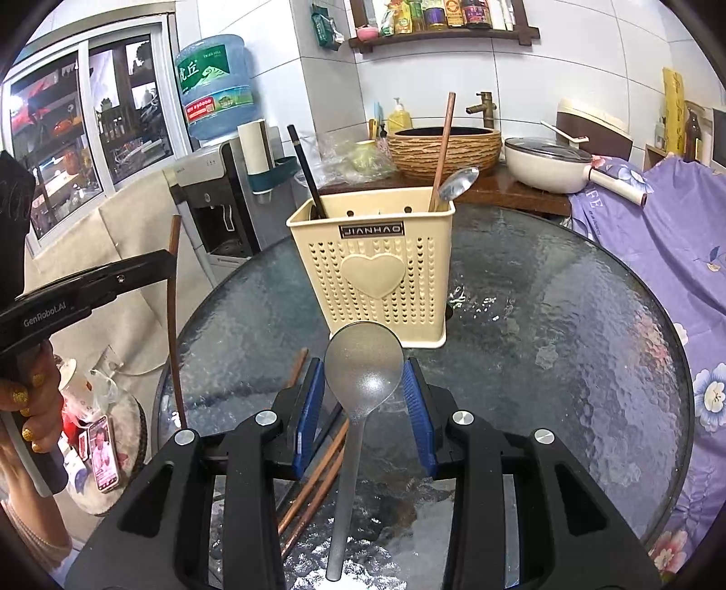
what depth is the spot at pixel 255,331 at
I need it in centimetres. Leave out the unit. 36.6
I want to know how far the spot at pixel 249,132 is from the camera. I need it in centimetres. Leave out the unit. 67.6
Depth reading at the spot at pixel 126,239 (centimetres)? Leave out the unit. 71.2
